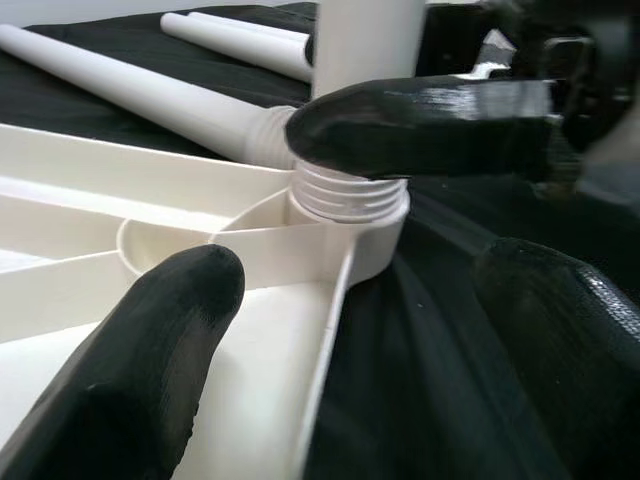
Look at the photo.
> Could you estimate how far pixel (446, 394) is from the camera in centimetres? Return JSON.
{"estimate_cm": 16.0}
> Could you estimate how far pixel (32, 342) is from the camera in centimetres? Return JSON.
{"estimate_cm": 14.7}
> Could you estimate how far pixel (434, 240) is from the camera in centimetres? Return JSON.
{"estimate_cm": 23.8}
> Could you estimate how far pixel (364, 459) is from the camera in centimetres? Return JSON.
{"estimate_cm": 13.8}
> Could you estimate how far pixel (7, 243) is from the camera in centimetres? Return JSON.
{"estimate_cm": 17.4}
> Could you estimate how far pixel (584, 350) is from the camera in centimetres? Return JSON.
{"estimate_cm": 6.3}
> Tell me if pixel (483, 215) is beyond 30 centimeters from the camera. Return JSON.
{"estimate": false}
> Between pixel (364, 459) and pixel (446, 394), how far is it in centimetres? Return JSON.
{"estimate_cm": 4.4}
